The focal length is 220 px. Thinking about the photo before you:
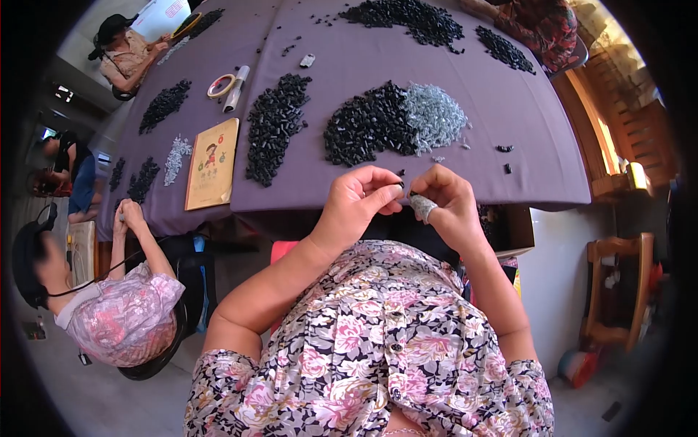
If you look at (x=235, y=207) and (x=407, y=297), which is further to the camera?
(x=235, y=207)

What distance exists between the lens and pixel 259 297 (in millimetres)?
275

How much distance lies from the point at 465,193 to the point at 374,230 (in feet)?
1.009

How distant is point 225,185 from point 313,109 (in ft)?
0.803

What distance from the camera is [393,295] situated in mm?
259

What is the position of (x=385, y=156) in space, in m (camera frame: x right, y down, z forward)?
(0.071, -0.133, 0.383)

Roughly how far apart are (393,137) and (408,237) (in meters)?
0.244

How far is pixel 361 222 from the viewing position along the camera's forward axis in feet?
0.844

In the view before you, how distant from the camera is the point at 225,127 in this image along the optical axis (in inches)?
17.43

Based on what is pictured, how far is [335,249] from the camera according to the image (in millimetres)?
265

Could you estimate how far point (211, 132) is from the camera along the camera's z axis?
44.8cm

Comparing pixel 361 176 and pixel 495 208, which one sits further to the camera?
pixel 495 208

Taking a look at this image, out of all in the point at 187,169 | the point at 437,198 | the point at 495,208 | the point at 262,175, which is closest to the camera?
the point at 437,198

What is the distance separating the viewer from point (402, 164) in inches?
14.80

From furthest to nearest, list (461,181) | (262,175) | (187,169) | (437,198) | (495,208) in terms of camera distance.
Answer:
(495,208) → (187,169) → (262,175) → (437,198) → (461,181)

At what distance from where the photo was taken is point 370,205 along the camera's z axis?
0.841 ft

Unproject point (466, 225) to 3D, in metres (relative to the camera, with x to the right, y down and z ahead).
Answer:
(0.142, -0.006, 0.237)

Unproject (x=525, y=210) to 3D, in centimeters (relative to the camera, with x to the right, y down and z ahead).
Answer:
(74.5, -8.7, 70.3)

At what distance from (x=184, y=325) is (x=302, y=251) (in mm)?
494

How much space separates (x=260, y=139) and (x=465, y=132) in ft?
1.367

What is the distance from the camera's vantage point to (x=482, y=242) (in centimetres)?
24.8

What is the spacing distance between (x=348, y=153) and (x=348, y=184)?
0.484 ft

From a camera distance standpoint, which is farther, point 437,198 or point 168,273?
point 168,273
